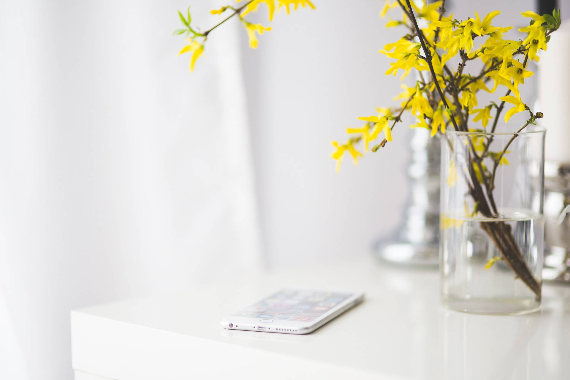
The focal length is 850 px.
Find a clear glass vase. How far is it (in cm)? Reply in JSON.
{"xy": [492, 221], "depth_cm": 65.5}
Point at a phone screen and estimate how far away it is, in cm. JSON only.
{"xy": [294, 305], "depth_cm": 67.3}
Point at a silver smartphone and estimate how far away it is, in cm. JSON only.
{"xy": [293, 310], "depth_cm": 65.6}
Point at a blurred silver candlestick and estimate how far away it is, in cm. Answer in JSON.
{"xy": [418, 208], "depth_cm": 89.2}
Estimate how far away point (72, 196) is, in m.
0.872
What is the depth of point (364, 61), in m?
1.150
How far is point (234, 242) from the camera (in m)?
1.161
